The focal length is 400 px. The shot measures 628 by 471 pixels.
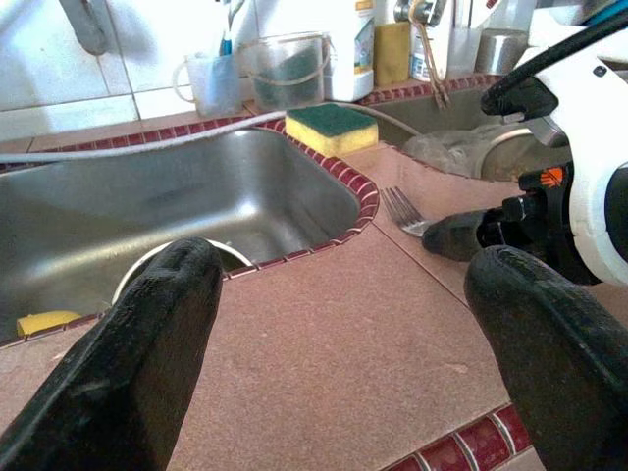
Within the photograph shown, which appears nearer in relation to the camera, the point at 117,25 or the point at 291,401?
the point at 291,401

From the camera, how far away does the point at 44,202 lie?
0.475 m

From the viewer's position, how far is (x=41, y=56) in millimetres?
479

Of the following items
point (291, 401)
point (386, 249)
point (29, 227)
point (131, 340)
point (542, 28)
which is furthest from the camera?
point (542, 28)

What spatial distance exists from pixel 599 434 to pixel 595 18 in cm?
83.9

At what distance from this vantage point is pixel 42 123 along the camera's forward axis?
0.512 m

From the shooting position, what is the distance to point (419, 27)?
2.059 ft

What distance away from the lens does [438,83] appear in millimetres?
657

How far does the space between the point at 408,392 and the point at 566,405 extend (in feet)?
0.405

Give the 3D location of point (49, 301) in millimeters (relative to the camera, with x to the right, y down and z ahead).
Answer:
(-325, 84, 477)

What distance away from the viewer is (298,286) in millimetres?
247

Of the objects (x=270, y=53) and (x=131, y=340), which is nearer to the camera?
(x=131, y=340)

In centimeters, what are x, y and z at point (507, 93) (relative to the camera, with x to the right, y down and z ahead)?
(8.8, -6.5, 18.4)

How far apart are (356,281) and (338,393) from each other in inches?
3.18

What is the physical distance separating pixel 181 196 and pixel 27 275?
0.204 m

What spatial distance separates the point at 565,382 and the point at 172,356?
6.8 cm

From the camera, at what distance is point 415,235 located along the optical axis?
0.286 meters

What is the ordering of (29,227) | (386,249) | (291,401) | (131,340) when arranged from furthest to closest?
1. (29,227)
2. (386,249)
3. (291,401)
4. (131,340)

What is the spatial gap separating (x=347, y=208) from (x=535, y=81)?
0.219 m

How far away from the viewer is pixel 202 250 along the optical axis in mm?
92

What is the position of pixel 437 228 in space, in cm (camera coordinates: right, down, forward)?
(7.8, -0.3, 25.8)

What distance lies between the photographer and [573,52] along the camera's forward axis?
0.157 meters

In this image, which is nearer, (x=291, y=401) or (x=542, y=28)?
(x=291, y=401)
